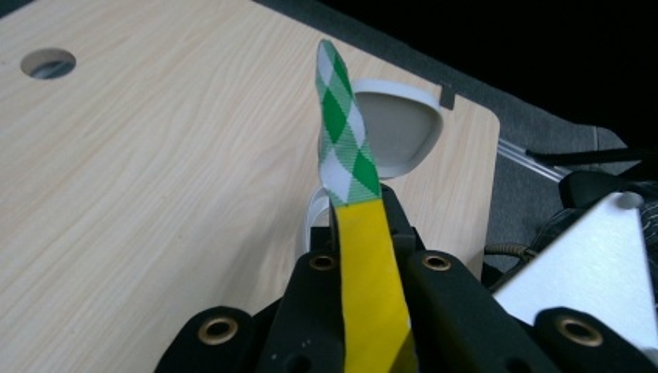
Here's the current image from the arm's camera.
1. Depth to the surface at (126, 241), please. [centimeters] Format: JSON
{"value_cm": 29.1}
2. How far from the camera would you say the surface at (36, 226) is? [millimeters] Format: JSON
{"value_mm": 282}
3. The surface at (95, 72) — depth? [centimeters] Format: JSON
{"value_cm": 37.3}
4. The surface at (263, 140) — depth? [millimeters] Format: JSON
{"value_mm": 375}
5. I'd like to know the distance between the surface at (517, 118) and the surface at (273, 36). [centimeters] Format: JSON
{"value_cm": 140.0}
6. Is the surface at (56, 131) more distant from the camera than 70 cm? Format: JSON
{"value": false}
